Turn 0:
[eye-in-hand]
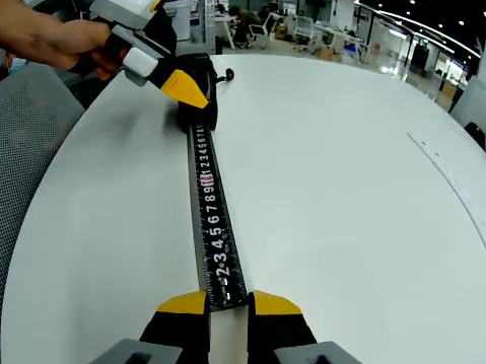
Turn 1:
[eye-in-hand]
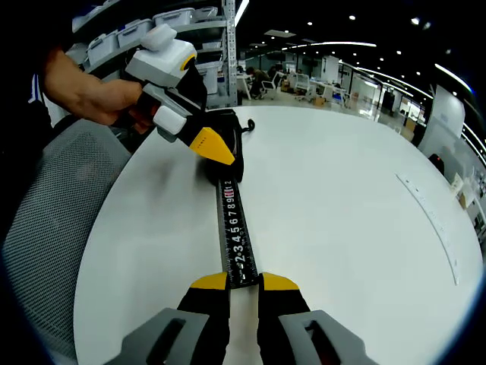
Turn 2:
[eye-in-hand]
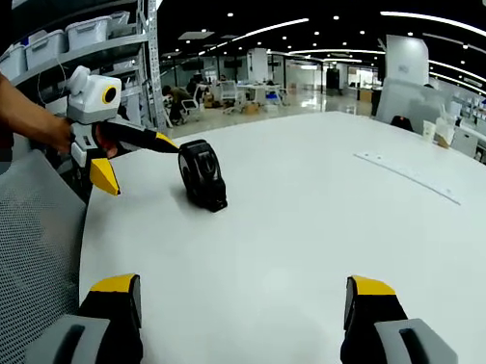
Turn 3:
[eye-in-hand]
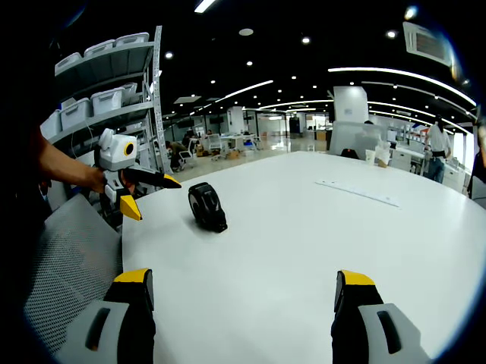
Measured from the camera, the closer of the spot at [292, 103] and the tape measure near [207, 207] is the tape measure near [207, 207].
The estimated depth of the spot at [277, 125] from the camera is 503.6 centimetres.
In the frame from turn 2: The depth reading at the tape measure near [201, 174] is 27.6 centimetres.
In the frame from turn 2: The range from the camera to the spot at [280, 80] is 505.4 centimetres.
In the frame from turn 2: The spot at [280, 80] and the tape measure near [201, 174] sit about 563.3 centimetres from each other.
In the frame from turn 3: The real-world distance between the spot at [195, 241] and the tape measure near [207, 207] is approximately 6.9 centimetres.
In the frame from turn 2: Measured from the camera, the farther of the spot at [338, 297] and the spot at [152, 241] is the spot at [152, 241].
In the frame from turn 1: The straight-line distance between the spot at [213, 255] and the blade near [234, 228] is 3.3 centimetres.
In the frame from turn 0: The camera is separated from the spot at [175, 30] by 88.9 centimetres.
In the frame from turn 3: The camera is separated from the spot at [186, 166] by 414.7 centimetres.
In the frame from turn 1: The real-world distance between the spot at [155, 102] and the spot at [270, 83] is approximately 412.1 centimetres.
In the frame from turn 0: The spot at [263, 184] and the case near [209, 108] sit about 10.6 centimetres from each other.
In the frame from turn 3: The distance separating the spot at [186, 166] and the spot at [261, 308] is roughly 439.4 centimetres.
